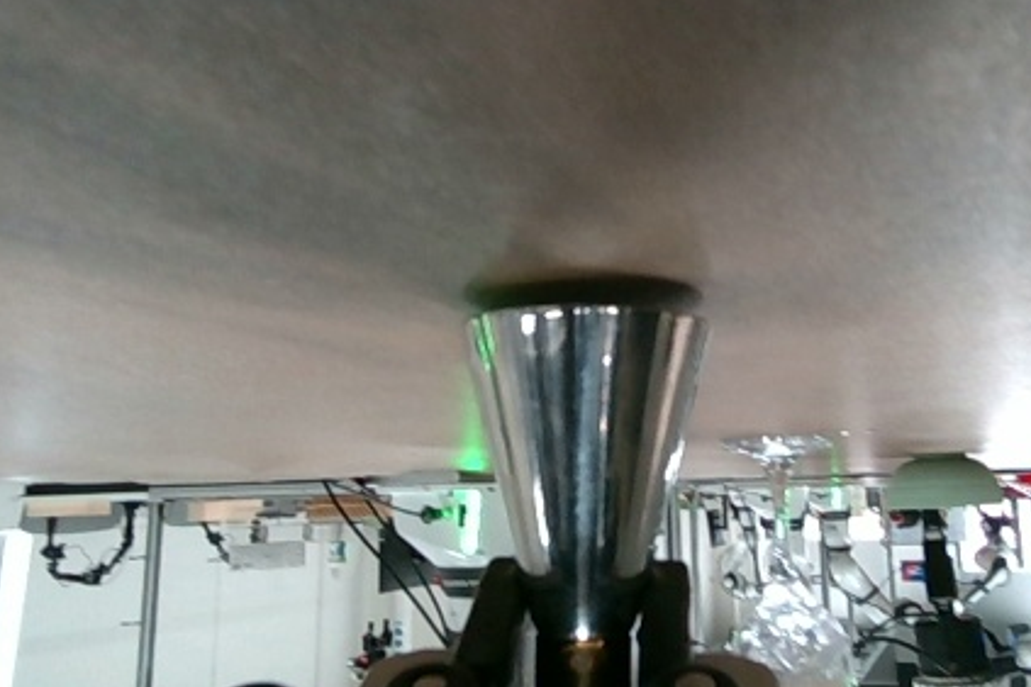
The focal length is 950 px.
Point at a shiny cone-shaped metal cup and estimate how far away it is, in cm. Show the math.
Position in the image: (583, 386)
Endpoints: (587, 305), (587, 637)
Span in pixels = 637 - 305 = 332 px
Real span ≈ 4.9 cm
Distance from the camera = focal length * real span / span in pixels = 950 * 4.9 / 332 = 14.0 cm
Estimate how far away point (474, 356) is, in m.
0.145
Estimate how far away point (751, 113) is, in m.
0.074
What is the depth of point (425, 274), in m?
0.123
